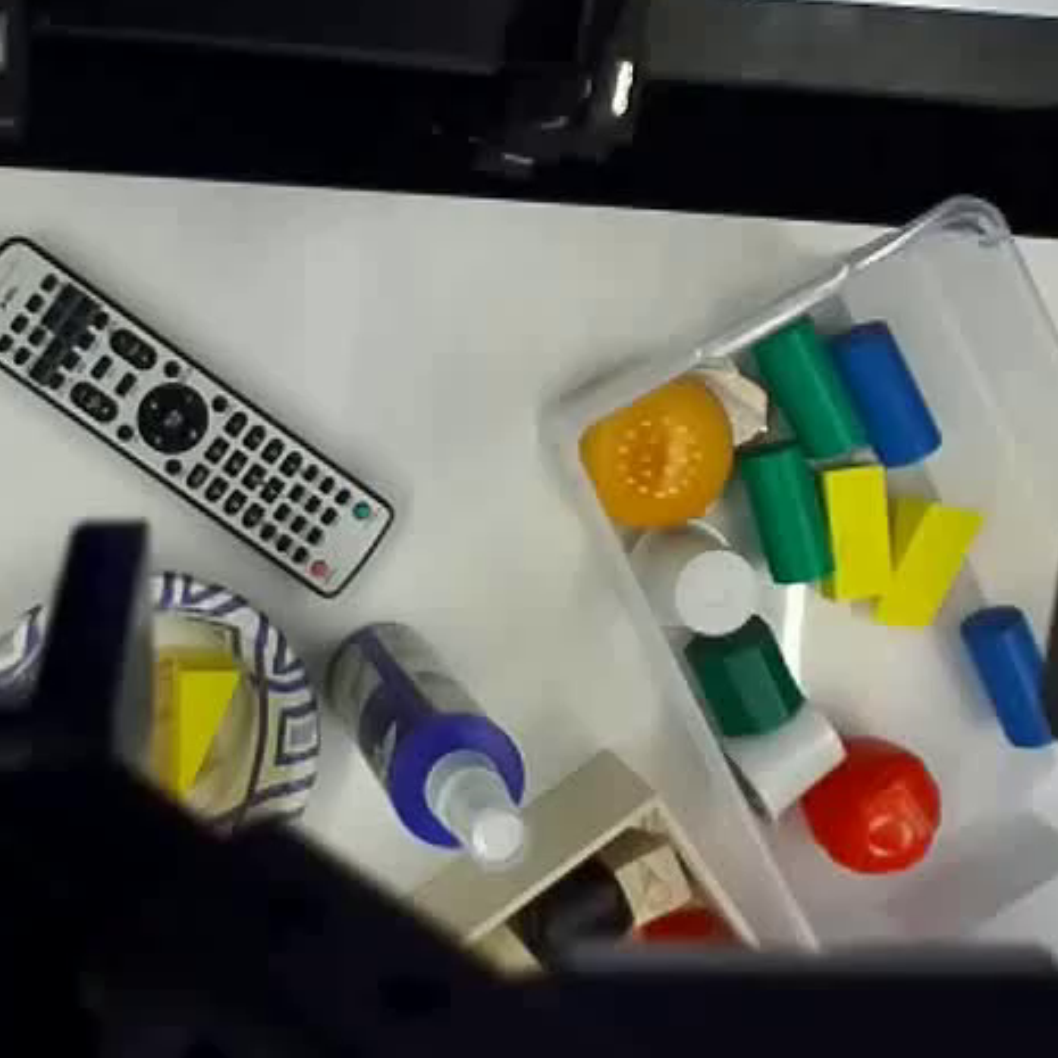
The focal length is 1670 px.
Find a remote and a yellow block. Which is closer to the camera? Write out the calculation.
Remote: at (42, 324), depth ≈ 70.1 cm
Yellow block: at (931, 522), depth ≈ 78.1 cm
Depths: 70.1 < 78.1
Closer: remote
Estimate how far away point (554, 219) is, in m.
0.755
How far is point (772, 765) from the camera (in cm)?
77.2
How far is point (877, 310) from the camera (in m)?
0.777
